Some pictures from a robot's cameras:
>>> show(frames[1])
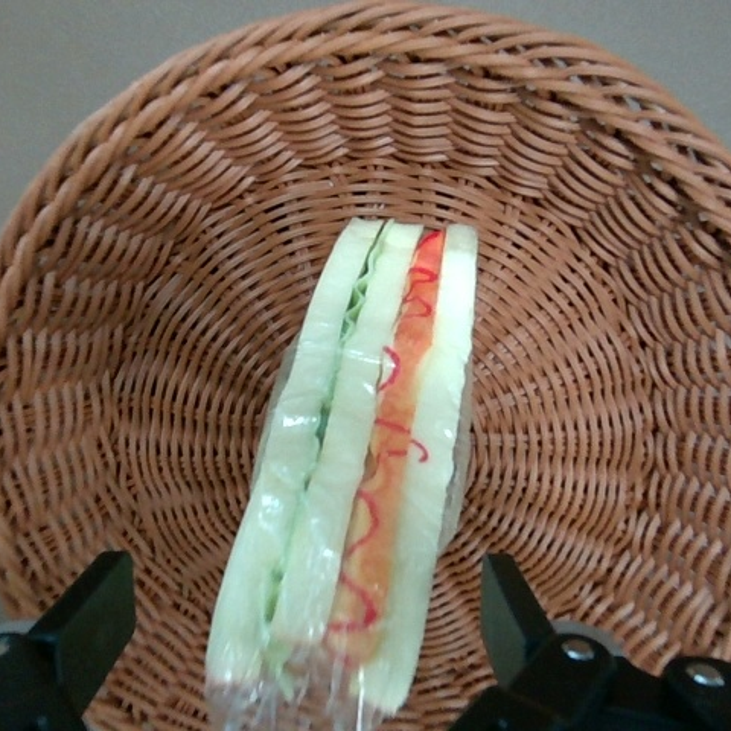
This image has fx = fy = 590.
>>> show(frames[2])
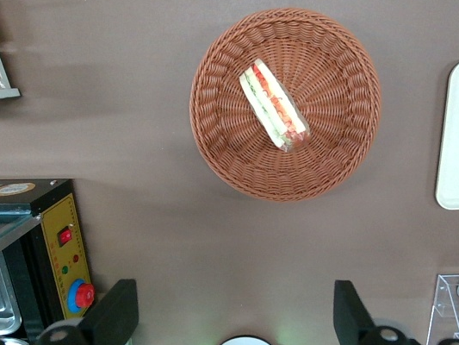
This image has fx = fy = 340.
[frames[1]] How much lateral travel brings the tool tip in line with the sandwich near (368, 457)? Close to 1.5cm right.
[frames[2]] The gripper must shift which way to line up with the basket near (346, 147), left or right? The basket near (346, 147)? right.
